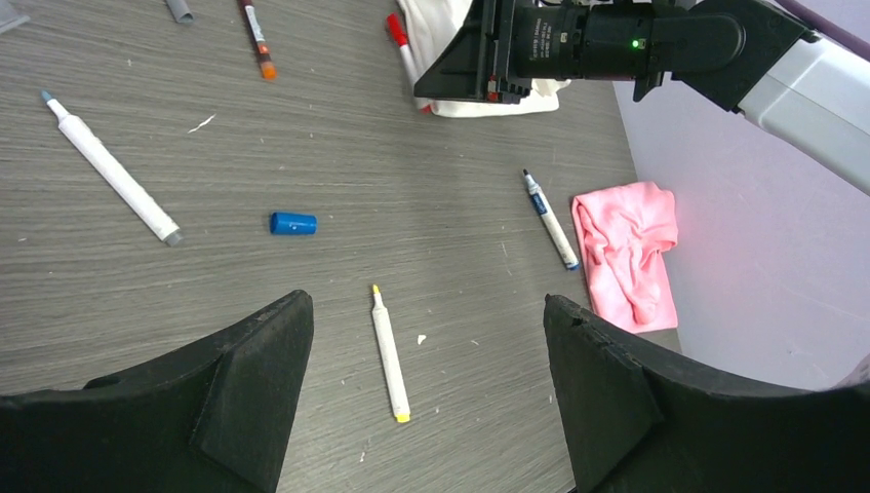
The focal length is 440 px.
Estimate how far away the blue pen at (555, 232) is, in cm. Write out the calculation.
Physical span ≈ 13.7 cm
Edge pixels: (524, 171), (575, 269)
Span in pixels = sqrt((575 - 524)^2 + (269 - 171)^2) = 110 px
Distance from the camera = focal length * physical span / span in pixels = 440 * 13.7 / 110 = 54.8 cm
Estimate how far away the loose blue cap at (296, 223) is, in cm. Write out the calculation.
Physical span ≈ 3.4 cm
Edge pixels: (269, 222), (317, 225)
Span in pixels = sqrt((317 - 269)^2 + (225 - 222)^2) = 48 px
Distance from the camera = focal length * physical span / span in pixels = 440 * 3.4 / 48 = 31.2 cm
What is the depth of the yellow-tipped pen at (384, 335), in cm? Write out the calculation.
Physical span ≈ 11.3 cm
Edge pixels: (374, 284), (403, 422)
Span in pixels = sqrt((403 - 374)^2 + (422 - 284)^2) = 141 px
Distance from the camera = focal length * physical span / span in pixels = 440 * 11.3 / 141 = 35.3 cm
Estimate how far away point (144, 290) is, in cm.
27.0
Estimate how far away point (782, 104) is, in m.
0.273
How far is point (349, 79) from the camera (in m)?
0.407
